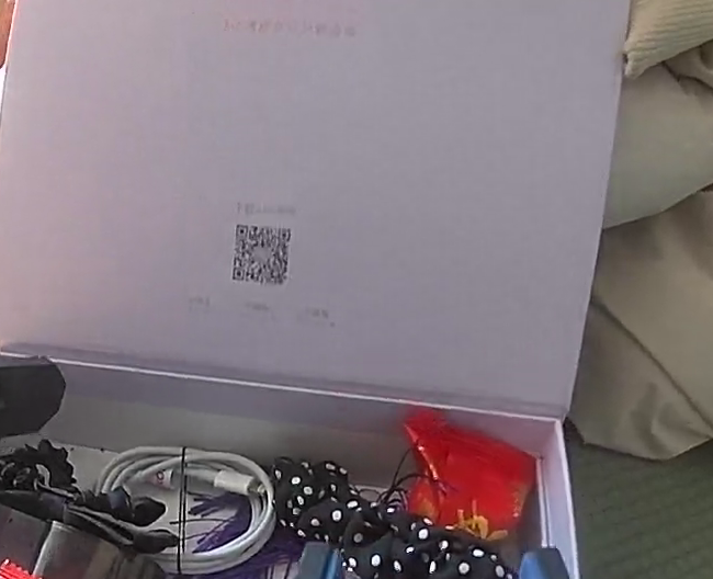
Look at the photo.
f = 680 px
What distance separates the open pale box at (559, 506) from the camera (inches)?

8.3 in

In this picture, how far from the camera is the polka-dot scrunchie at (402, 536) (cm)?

21.0 cm

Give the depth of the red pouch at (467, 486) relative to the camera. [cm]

22.7 cm

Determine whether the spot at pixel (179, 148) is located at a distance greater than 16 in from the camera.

no

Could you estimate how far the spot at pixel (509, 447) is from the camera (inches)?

9.4 in

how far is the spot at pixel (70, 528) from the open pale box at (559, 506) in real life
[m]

0.173 m

